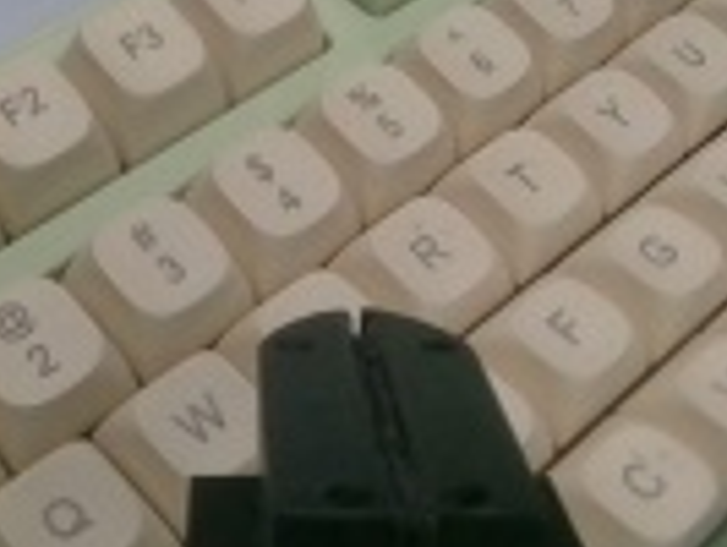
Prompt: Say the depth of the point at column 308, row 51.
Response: 17.1 centimetres.

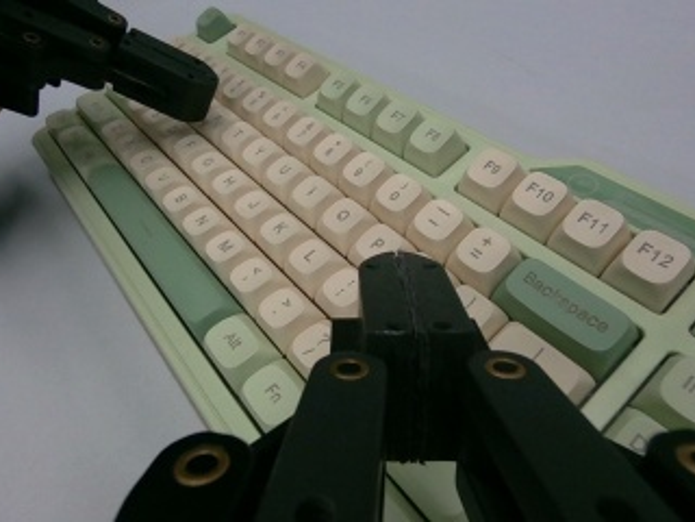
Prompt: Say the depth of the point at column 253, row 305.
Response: 15.6 centimetres.

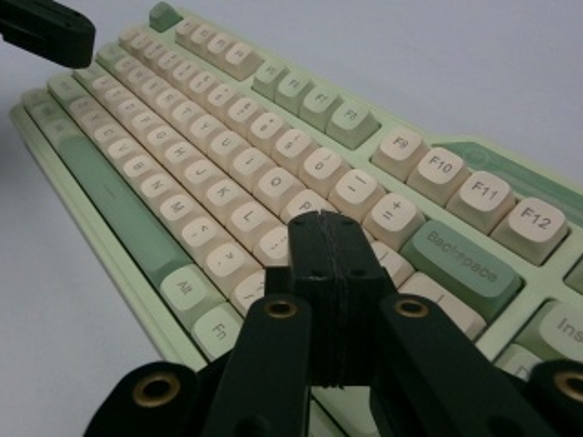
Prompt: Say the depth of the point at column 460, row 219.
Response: 14.7 centimetres.

